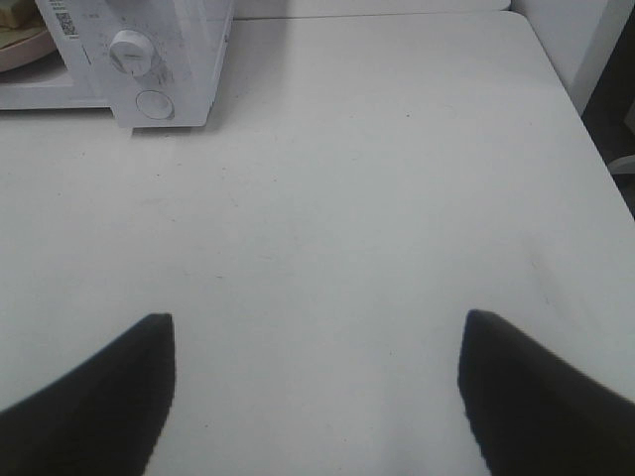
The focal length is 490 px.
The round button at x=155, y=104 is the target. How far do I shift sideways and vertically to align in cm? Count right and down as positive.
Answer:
-15.4, -0.1
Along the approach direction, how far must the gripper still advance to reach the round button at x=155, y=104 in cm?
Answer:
40.9
